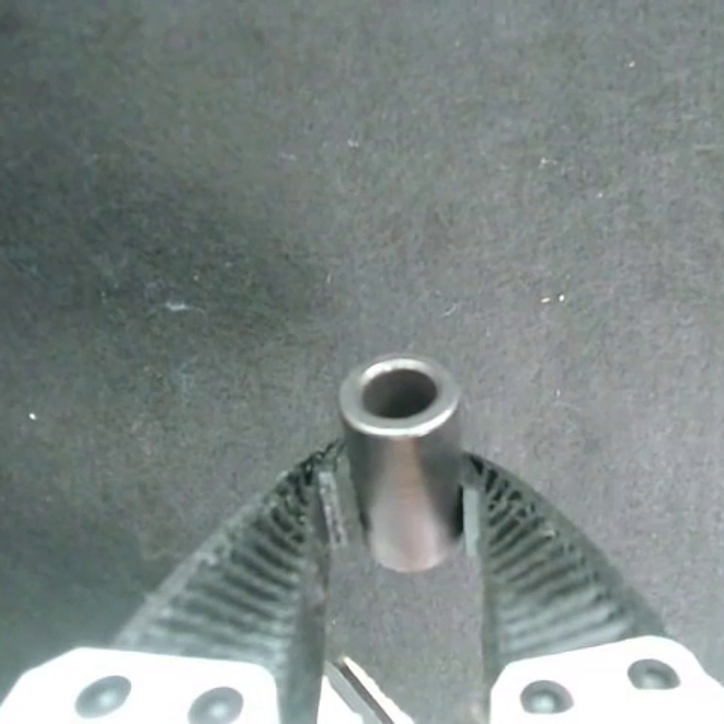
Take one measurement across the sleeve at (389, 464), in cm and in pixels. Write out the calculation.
Real span ≈ 1.8 cm
Endpoints: (350, 467), (462, 461)
Span in the image = √((462 - 350)² + (467 - 461)²) = 112 px
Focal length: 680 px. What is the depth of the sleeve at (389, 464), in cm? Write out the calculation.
Distance from the camera = focal length × real span / span in the image = 680 × 1.8 / 112 = 10.9 cm
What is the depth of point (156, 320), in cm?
16.5
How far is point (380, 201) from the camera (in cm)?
16.6
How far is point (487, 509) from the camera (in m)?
0.110
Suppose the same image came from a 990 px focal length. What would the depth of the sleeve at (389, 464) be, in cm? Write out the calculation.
Distance from the camera = focal length × real span / span in the image = 990 × 1.8 / 112 = 15.9 cm
